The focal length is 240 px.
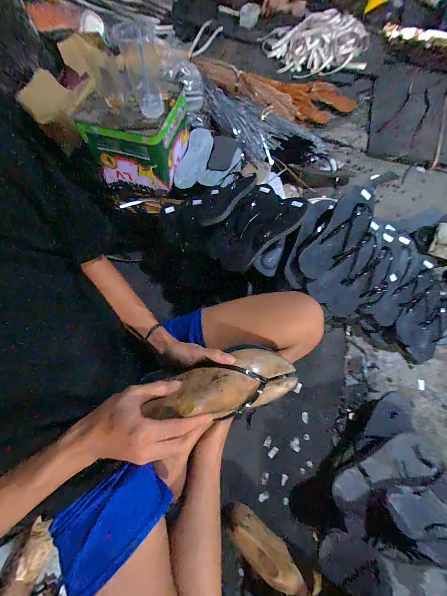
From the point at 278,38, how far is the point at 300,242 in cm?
122.1

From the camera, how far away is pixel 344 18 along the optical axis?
106.4 centimetres

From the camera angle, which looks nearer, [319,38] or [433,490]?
[433,490]

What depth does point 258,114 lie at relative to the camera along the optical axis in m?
0.93

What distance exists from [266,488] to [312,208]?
24.01 inches

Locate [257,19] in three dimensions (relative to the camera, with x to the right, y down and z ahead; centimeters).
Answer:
(16.4, -133.4, 114.5)

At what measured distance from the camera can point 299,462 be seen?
51.7 centimetres

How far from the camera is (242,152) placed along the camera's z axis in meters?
0.88

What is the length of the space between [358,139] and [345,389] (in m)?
0.91

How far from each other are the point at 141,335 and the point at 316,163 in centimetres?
86.9

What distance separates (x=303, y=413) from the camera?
22.03 inches

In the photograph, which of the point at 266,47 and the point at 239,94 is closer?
the point at 239,94

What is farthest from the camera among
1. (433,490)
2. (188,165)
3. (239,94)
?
(239,94)

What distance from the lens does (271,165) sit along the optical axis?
87.8cm

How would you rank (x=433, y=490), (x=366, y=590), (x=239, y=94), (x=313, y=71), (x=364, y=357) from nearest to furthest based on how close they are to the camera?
1. (x=366, y=590)
2. (x=433, y=490)
3. (x=364, y=357)
4. (x=239, y=94)
5. (x=313, y=71)

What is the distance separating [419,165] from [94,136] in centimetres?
107.6

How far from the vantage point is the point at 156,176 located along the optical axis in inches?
27.63

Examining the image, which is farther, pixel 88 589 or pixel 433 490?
pixel 433 490

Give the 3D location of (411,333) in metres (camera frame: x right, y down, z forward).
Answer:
(0.484, 0.091, 0.616)

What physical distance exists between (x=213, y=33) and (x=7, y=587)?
1915mm

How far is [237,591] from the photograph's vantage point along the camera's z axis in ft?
1.48

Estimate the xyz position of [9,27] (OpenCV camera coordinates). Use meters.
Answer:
(-0.562, -0.711, 0.628)

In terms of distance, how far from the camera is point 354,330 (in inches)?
25.23
